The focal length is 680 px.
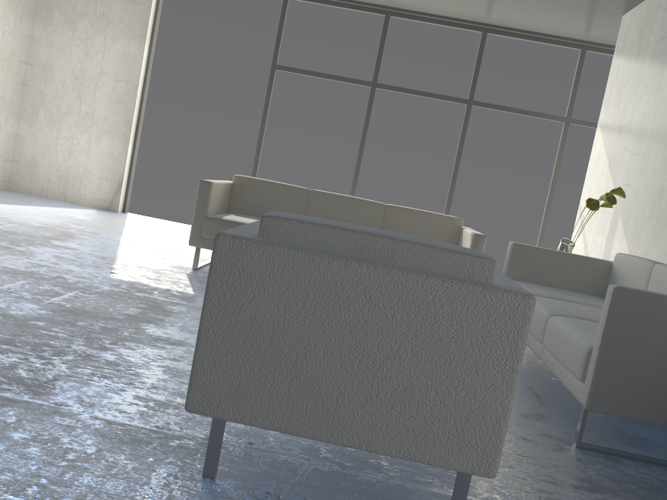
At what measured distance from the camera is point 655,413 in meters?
2.33

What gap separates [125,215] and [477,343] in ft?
18.9

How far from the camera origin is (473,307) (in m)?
1.54

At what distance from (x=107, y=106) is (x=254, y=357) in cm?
586

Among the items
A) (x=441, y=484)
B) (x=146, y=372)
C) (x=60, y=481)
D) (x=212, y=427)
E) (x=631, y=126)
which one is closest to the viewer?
(x=60, y=481)

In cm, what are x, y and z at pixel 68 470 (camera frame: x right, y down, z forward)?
(-60, 50, 155)

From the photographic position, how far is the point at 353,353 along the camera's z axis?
1.57 metres

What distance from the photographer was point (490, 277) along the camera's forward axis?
160 centimetres

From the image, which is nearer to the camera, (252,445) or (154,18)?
(252,445)

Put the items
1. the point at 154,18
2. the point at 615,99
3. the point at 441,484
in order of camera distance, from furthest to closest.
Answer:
the point at 154,18 → the point at 615,99 → the point at 441,484

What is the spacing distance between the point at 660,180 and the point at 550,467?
8.64 ft

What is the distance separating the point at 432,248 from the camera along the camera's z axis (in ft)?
5.27

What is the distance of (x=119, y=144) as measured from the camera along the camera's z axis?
682cm

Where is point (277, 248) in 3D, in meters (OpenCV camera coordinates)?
(-0.13, 0.00, 1.56)

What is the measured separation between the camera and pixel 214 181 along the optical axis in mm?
4545

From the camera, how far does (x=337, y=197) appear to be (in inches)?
194

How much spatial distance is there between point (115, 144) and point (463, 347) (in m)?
5.97

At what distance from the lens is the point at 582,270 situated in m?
4.07

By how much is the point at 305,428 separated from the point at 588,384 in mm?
1214

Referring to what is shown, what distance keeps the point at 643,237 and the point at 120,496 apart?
3.72 metres

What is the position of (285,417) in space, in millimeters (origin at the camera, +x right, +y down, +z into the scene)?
(-112, 393, 1597)

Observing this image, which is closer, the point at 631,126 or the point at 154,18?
the point at 631,126
